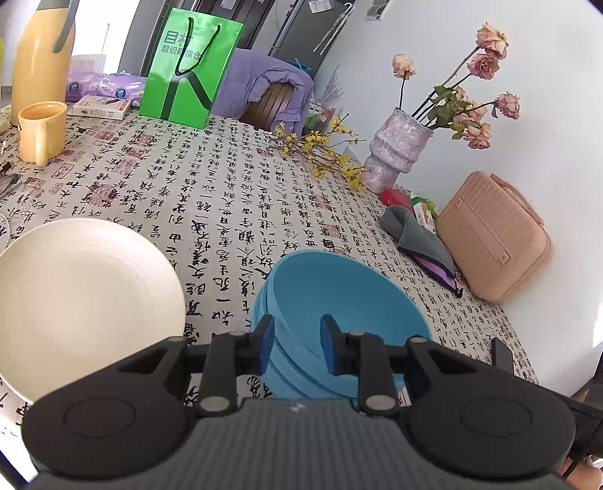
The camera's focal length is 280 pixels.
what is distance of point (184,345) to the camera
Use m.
About 0.088 meters from the camera.
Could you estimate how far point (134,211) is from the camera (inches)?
Around 12.9 inches.
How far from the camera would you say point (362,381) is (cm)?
About 6.8 centimeters from the camera.
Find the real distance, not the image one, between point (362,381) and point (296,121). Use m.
About 1.309 meters apart.
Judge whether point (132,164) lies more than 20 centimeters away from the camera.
Yep
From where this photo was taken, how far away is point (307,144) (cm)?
Depth: 67.2 centimeters.
